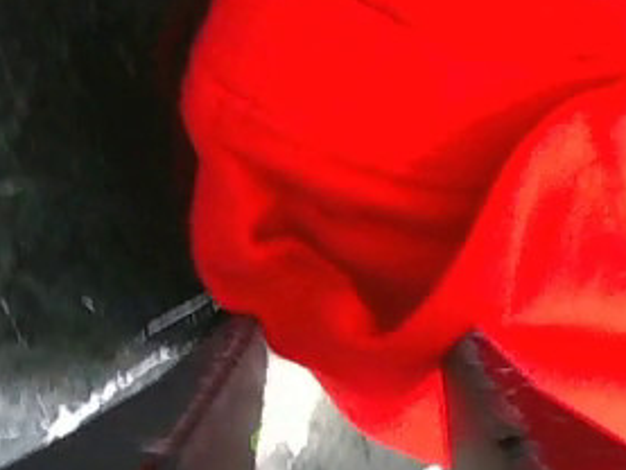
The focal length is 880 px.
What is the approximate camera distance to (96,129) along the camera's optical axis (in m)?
0.13

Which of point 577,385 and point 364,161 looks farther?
point 577,385

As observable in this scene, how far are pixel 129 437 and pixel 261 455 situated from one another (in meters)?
0.07

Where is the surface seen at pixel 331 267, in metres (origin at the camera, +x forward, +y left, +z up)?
(0.143, -0.003, -0.005)

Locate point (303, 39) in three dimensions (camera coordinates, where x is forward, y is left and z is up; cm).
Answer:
(12.9, 0.1, 2.9)

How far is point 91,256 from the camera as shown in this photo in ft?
0.45

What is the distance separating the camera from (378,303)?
145 mm

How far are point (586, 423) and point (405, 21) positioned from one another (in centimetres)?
6.7

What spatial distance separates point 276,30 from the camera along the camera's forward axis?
12.7 centimetres

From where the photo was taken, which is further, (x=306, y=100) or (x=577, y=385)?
(x=577, y=385)

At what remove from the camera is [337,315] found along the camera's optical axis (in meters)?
0.14

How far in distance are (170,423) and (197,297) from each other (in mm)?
51

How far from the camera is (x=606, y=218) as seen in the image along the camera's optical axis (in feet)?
0.49

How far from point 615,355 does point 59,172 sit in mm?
104

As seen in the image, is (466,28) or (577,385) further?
(577,385)

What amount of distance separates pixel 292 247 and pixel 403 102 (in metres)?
0.03

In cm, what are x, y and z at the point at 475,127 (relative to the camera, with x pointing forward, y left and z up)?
(14.1, -2.6, 1.7)

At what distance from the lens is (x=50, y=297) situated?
0.14 meters

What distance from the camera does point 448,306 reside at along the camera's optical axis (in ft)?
0.45

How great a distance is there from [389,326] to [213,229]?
32 millimetres

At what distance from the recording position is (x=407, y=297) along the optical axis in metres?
0.15
